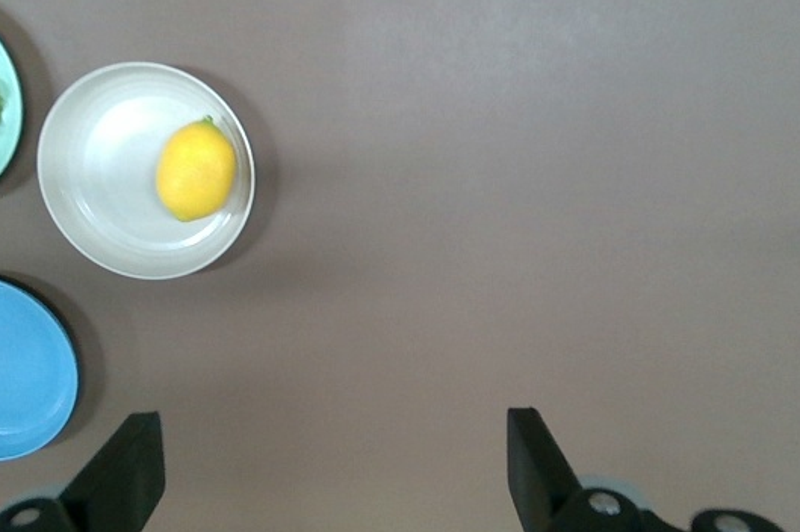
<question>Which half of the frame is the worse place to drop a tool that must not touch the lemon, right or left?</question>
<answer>left</answer>
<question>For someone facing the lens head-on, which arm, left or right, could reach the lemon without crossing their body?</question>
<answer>right</answer>
